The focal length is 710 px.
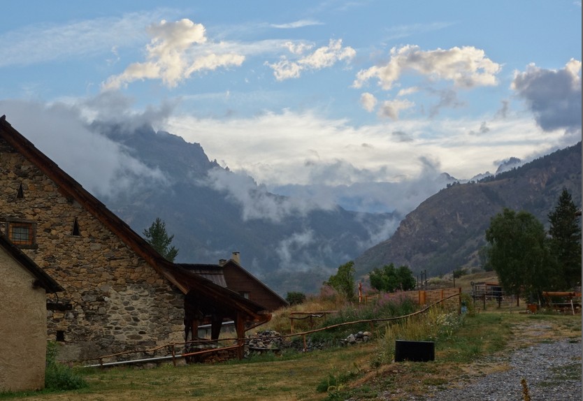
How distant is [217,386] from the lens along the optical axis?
1803 cm

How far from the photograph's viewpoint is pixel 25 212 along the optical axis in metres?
24.3

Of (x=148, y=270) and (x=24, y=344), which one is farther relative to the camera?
(x=148, y=270)

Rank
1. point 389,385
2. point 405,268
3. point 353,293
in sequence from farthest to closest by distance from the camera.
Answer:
1. point 405,268
2. point 353,293
3. point 389,385

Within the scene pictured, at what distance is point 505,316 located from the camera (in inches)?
1246

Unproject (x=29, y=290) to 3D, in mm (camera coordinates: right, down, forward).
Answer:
(-6070, 2083, 16578)

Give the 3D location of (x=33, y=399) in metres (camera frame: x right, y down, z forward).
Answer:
(-5.50, 4.24, 15.26)

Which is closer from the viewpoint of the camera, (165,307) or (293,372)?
(293,372)

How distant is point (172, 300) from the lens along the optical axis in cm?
2495

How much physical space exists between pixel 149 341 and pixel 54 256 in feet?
14.4

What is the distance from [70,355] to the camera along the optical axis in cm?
2423

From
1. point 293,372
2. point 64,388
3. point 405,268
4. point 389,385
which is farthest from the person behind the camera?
point 405,268

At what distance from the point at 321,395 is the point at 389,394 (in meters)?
1.91

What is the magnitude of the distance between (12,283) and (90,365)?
7.63 meters

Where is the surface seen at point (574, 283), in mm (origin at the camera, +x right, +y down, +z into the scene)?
(30182, 8895, 76125)

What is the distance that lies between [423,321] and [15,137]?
1526 centimetres

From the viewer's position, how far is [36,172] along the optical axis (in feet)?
80.4

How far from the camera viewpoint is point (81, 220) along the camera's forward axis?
24.7m

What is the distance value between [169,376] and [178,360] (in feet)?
14.9

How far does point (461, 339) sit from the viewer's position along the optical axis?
873 inches

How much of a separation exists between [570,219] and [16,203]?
6760 cm

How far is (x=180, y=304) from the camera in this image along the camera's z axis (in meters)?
25.0
